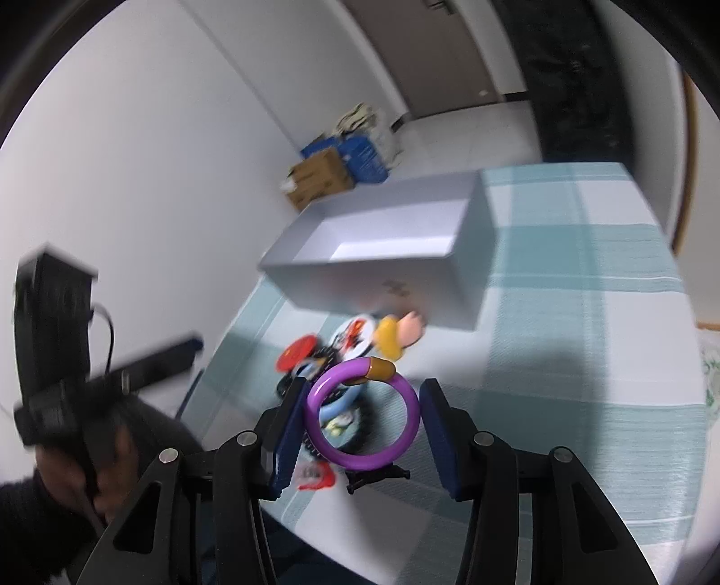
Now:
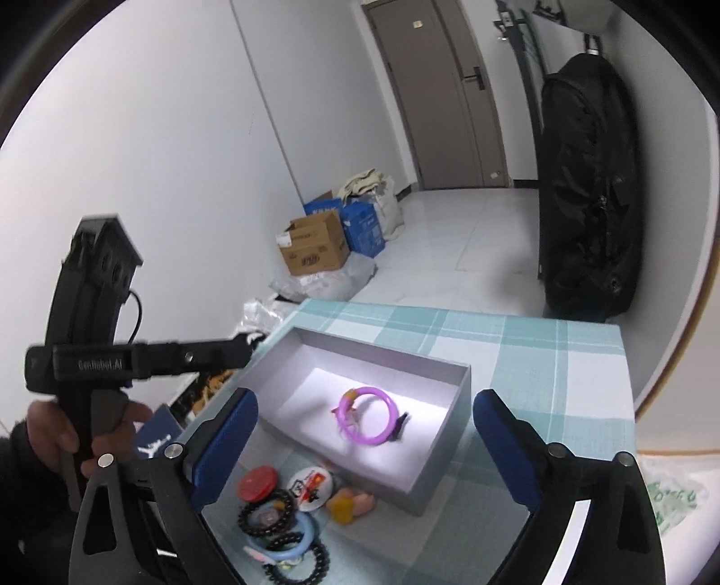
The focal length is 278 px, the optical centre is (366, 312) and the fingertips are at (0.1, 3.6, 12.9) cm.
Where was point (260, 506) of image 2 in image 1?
[301, 370]
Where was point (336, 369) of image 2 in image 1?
[359, 233]
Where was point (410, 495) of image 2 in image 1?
[450, 259]
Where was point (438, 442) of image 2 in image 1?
[464, 221]
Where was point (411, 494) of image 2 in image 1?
[452, 258]
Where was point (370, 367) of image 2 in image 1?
[389, 213]
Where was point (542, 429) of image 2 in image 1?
[571, 236]
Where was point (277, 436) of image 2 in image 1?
[312, 305]
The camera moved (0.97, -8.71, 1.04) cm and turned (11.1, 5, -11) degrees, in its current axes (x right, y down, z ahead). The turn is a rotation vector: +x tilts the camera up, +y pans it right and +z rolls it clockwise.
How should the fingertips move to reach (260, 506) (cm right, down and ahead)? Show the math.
In image 1: (301, 370)
Lens distortion: too large to triangulate
Estimated depth ≈ 17.4 cm
Right of the camera ≈ -8.7 cm
Down from the camera ≈ 15.9 cm
From the fingertips = (right, down, depth) − fingertips = (-8.7, 15.9, 17.4) − (0.1, 3.6, 12.9) = (-8.8, 12.3, 4.5) cm
Would closing now pinch that exact spot? no
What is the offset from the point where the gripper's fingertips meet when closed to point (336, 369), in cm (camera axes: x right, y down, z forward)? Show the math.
In image 1: (359, 233)
Lens distortion: small
With the camera's turn undone = (359, 233) rotated by (-11.1, -5, 11) degrees = (345, 286)
Parallax in y = 286 − 369 = -83 px
Pixels from centre = 286 − 312 = -26 px
Depth = (focal length × move down − pixels from centre × move ahead) / parallax = (278 × (-8.71) − (-26) × 1.04) / (-83) = (-2421.38 − (-27.04)) / (-83) = -2394.34 / (-83) = 28.8 cm
Right of the camera ≈ -3.2 cm
Down from the camera ≈ 6.1 cm
From the fingertips = (right, down, depth) − fingertips = (-3.2, 6.1, 28.8) − (0.1, 3.6, 12.9) = (-3.3, 2.5, 15.9) cm
Would closing now pinch that exact spot? no
